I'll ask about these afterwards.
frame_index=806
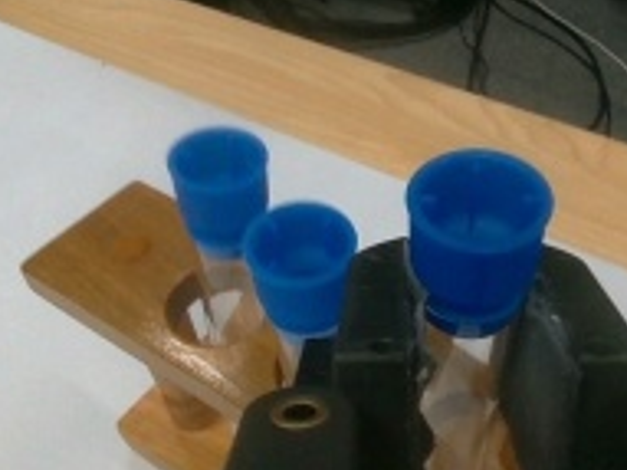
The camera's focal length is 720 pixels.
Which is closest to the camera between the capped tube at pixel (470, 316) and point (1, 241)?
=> the capped tube at pixel (470, 316)
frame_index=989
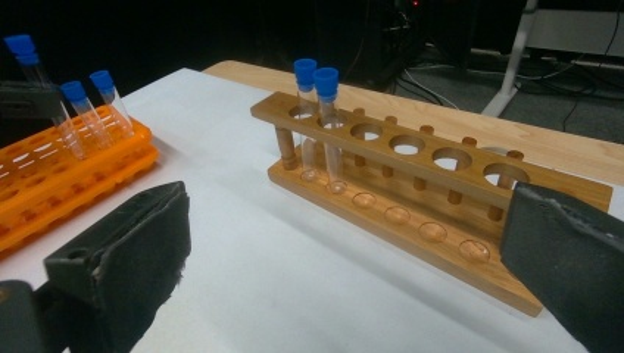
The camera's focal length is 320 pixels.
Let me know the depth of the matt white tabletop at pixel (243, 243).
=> 27.2 centimeters
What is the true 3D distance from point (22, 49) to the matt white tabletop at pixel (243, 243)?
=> 23.6 centimeters
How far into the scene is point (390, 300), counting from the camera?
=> 21.9 centimeters
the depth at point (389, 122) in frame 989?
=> 22.8 centimeters
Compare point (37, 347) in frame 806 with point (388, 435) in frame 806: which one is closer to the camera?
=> point (388, 435) in frame 806
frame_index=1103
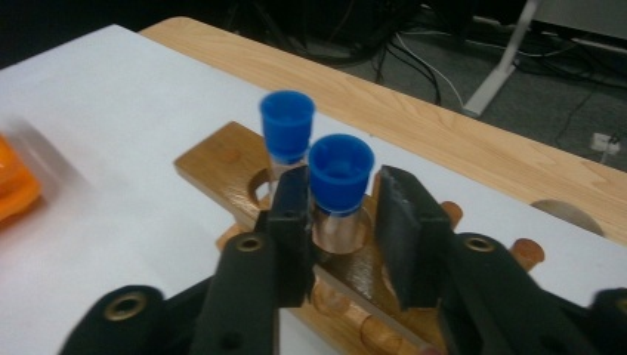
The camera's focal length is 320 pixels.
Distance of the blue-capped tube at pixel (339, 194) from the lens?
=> 6.9 centimeters
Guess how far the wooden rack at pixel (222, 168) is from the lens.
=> 13.4 centimeters
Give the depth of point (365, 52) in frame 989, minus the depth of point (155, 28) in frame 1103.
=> 112.0 centimeters
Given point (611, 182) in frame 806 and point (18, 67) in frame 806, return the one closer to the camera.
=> point (611, 182) in frame 806
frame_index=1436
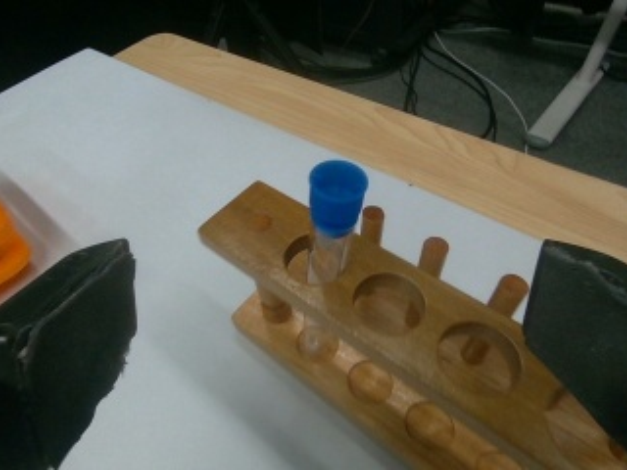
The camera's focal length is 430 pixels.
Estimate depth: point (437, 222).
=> 27.1 centimeters
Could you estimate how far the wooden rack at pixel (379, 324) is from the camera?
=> 14.2 centimeters
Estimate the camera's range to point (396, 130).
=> 36.5 centimeters
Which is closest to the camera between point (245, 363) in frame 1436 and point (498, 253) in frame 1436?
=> point (245, 363) in frame 1436
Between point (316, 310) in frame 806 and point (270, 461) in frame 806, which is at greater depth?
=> point (316, 310) in frame 806
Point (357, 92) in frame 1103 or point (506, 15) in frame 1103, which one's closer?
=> point (357, 92) in frame 1103
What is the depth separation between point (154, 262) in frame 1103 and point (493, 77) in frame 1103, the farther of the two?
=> 116.8 centimeters
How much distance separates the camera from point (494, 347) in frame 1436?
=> 13.1 centimeters
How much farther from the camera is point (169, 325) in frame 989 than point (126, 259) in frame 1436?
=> 14.6 centimeters
